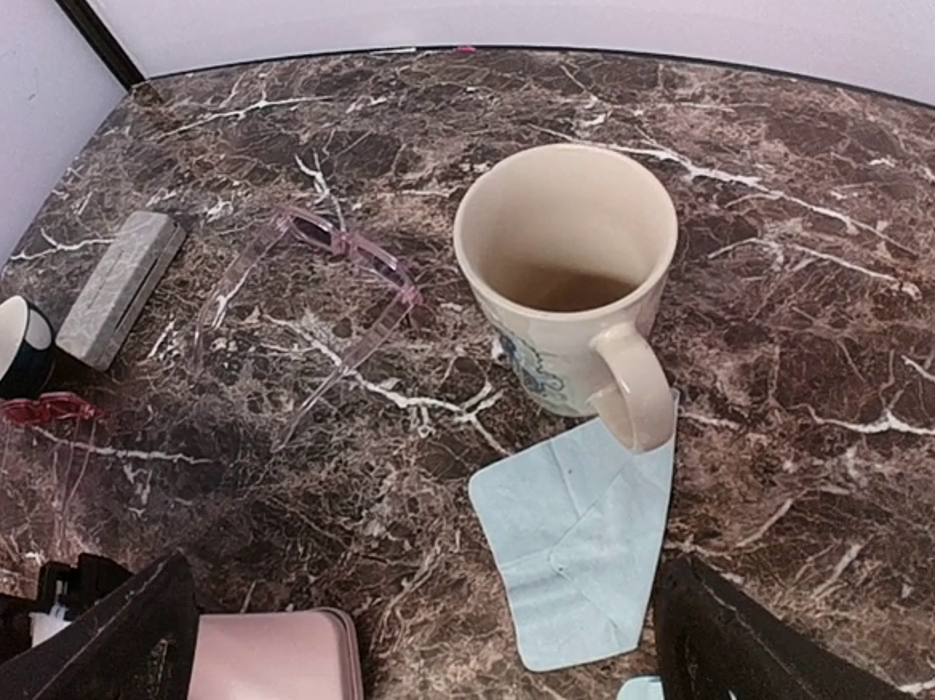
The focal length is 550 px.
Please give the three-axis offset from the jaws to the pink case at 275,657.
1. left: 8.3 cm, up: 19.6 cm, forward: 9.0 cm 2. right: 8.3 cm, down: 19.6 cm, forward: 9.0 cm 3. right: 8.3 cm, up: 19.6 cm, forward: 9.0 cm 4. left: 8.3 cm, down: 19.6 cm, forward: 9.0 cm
4.
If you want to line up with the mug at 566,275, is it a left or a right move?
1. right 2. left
1.
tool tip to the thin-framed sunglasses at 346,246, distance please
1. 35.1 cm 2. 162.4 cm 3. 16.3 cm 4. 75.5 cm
1.
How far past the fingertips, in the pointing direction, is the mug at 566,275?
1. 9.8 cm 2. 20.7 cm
2.
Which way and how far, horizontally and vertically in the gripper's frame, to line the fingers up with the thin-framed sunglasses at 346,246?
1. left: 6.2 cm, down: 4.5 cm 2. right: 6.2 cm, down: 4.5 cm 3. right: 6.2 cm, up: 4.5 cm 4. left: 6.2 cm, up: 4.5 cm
1.
